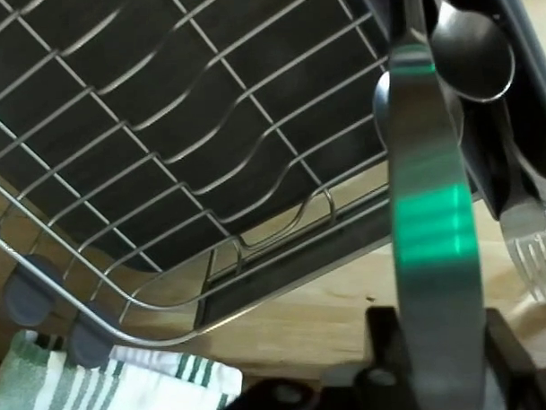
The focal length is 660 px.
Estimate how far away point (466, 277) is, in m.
0.15
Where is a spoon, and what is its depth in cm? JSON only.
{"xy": [471, 47], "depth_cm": 29.9}
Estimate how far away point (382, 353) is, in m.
0.14
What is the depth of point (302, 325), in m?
0.67
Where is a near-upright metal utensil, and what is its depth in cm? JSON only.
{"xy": [431, 199], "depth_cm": 15.4}
